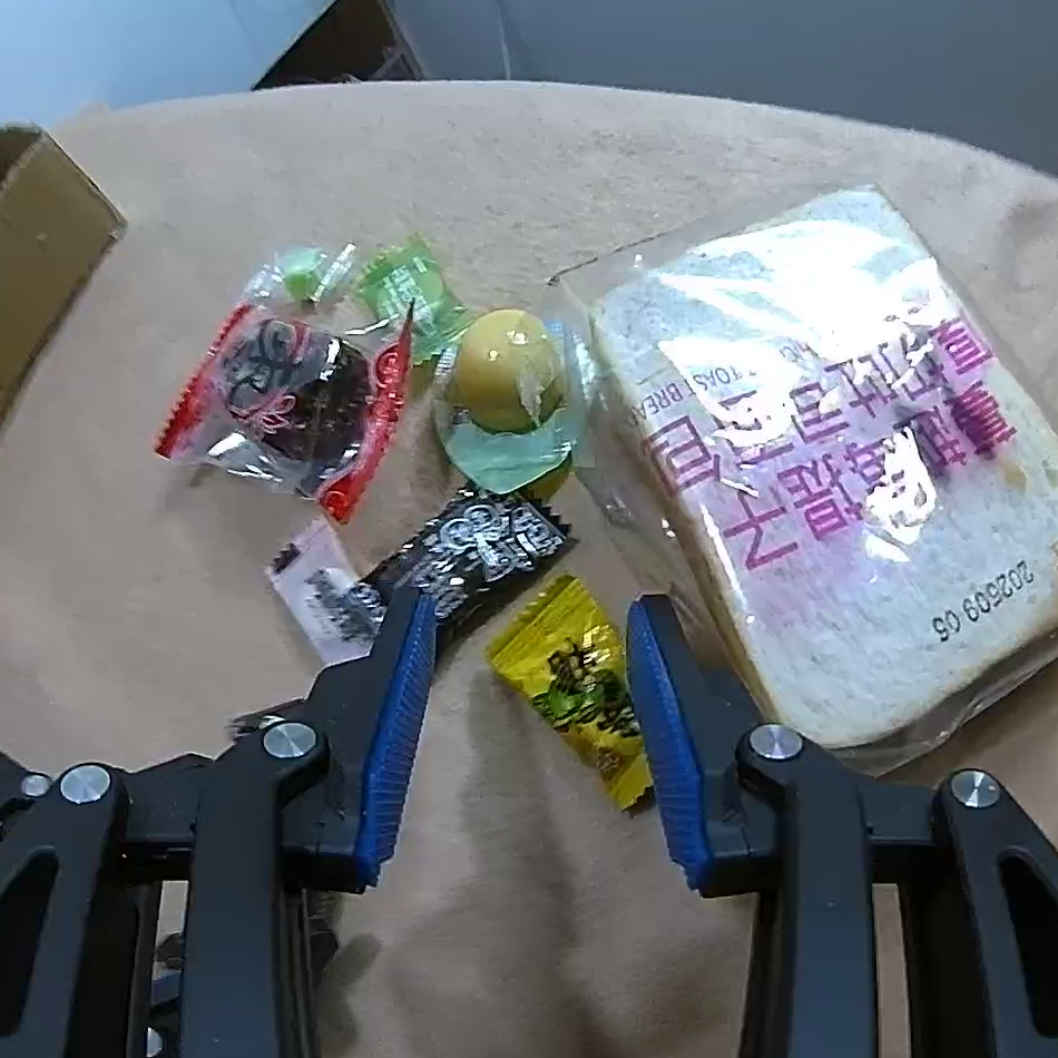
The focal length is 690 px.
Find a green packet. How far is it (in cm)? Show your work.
Pixel: (403, 274)
Edges: (381, 320), (445, 281)
Size in pixels = √((445 − 381)² + (320 − 281)²) = 75 px
True size ≈ 2.0 cm
Distance = focal length × true size ÷ size in pixels = 690 × 2.0 ÷ 75 = 18.4 cm
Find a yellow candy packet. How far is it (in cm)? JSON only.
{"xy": [558, 650], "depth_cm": 13.5}
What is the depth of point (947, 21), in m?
0.410
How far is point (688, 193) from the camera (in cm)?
18.2
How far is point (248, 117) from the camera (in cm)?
26.9
